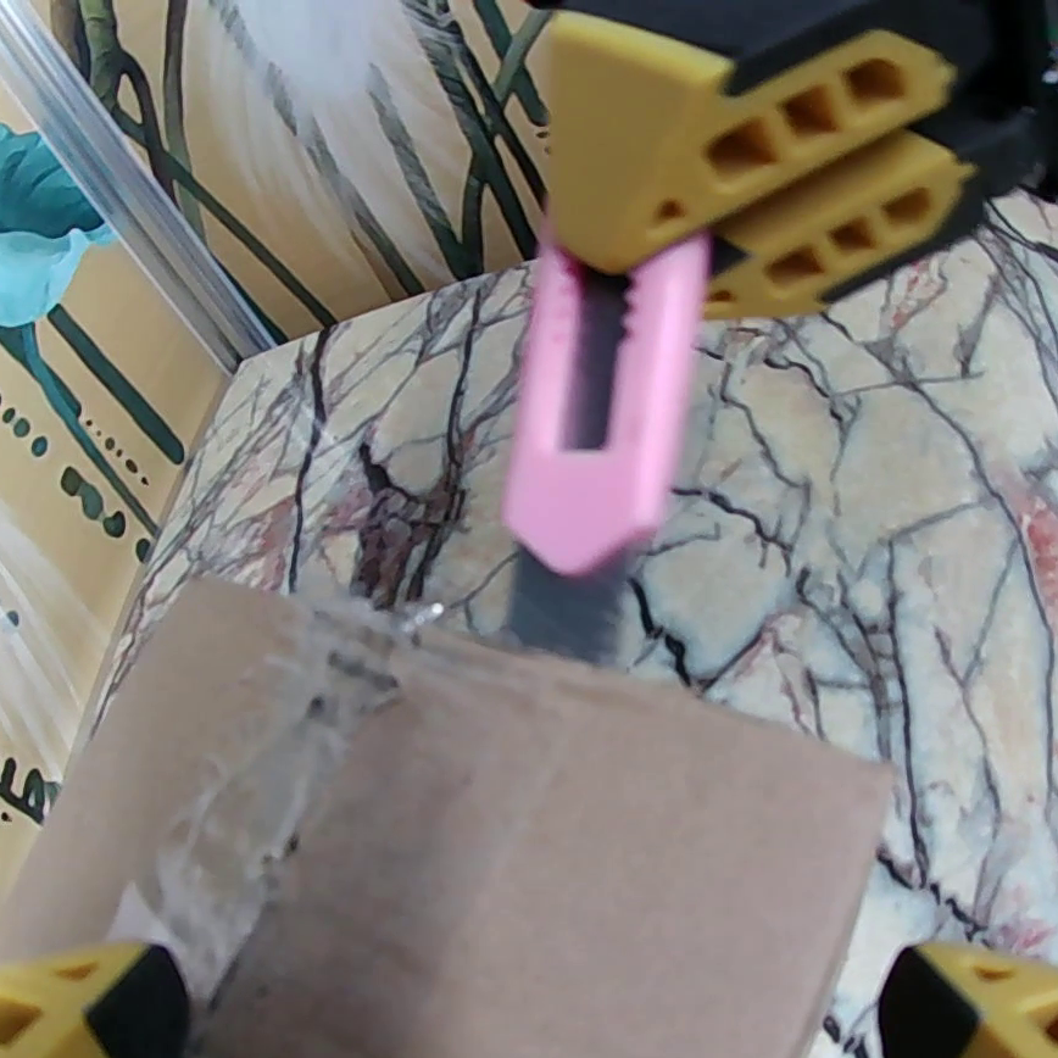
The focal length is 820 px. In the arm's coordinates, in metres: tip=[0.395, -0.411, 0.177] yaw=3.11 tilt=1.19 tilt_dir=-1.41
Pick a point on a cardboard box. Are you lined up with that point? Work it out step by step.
Cardboard box: pixel (506, 925)
Spot straight below the gripper: (493, 974)
Offset right in the picture ≈ 0.005 m
Offset up in the picture ≈ 0.004 m
Picture right, in the arm's axes = (cos(yaw), sin(yaw)) = (cos(3.11), sin(3.11)) = (-1.000, 0.032)
Picture up, in the arm's axes = (-sin(yaw), cos(yaw)) = (-0.032, -1.000)
Move = offset right × picture right + offset up × picture up = 0.005 × (-1.000, 0.032) + 0.004 × (-0.032, -1.000) = (-0.005, -0.004) m
New position = tip + move = (0.395, -0.411) + (-0.005, -0.004) = (0.390, -0.415) m
Length of the move = √((-0.005)² + (-0.004)²) = 0.006 m
Lined up (within 0.02 m)? 0.006 < 0.02, so yes
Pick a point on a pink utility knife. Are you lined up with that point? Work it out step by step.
Pink utility knife: pixel (610, 344)
Spot straight below the gripper: (493, 974)
Offset right in the picture ≈ 0.029 m
Offset up in the picture ≈ 0.082 m
Picture right, in the arm's axes = (cos(yaw), sin(yaw)) = (cos(3.11), sin(3.11)) = (-1.000, 0.032)
Picture up, in the arm's axes = (-sin(yaw), cos(yaw)) = (-0.032, -1.000)
Move = offset right × picture right + offset up × picture up = 0.029 × (-1.000, 0.032) + 0.082 × (-0.032, -1.000) = (-0.032, -0.081) m
New position = tip + move = (0.395, -0.411) + (-0.032, -0.081) = (0.363, -0.492) m
Length of the move = √((-0.032)² + (-0.081)²) = 0.087 m
Lined up (within 0.02 m)? 0.087 ≥ 0.02, so no
